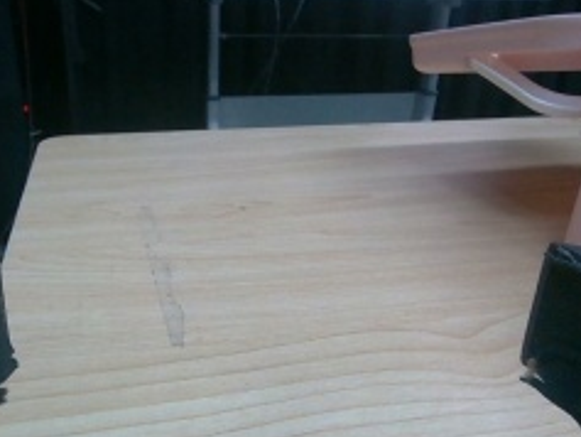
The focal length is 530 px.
1. hey which is further back, the spot at pixel (236, 330) or the spot at pixel (391, 435)
The spot at pixel (236, 330).
2. The spot at pixel (57, 160) and the spot at pixel (185, 236): which of them is farther from the lens?
The spot at pixel (57, 160).
3. Which one is farther, camera-wise: the spot at pixel (359, 394) or the spot at pixel (315, 310)?
The spot at pixel (315, 310).
4. Q: distance between the spot at pixel (315, 310) and the spot at pixel (359, 394)?
About 0.058m.
5. What's the distance from my viewpoint to the spot at pixel (251, 256)?
About 0.316m.
